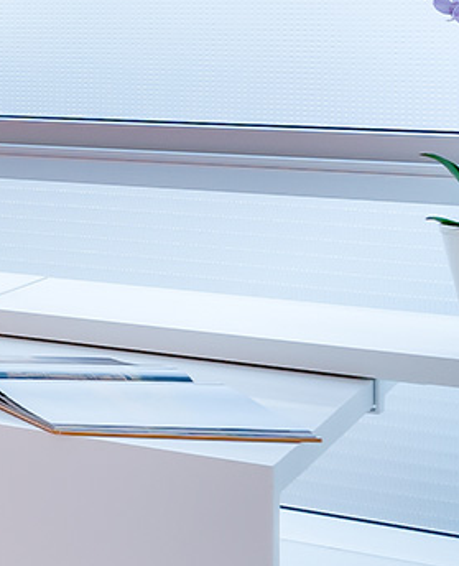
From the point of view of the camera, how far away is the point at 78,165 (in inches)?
74.3

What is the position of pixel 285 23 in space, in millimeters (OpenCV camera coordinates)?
(88, -404, 1728)

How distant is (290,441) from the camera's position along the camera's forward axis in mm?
1121

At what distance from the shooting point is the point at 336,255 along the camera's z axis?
5.77ft

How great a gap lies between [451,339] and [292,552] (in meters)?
0.44

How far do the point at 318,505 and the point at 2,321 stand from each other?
60cm

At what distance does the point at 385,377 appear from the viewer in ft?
4.40

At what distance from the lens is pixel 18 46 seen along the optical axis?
1.90m

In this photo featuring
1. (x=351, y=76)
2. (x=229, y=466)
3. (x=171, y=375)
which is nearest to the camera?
(x=229, y=466)

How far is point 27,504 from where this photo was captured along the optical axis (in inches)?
46.5

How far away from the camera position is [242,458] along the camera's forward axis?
1.08 metres

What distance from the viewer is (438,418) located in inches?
67.7

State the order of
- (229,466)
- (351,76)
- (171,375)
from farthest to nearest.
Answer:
(351,76) > (171,375) > (229,466)

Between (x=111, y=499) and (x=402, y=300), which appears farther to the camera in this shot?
(x=402, y=300)

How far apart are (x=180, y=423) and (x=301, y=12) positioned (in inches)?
32.0

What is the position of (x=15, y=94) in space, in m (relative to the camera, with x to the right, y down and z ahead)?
(-0.37, -0.32, 1.92)

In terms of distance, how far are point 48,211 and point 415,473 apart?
2.44ft

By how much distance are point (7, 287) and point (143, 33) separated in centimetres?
48

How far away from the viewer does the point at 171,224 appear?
6.09ft

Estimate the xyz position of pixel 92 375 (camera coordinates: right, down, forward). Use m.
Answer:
(-0.15, 0.10, 1.29)

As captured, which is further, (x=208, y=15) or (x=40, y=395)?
(x=208, y=15)

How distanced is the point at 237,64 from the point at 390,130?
0.89 ft
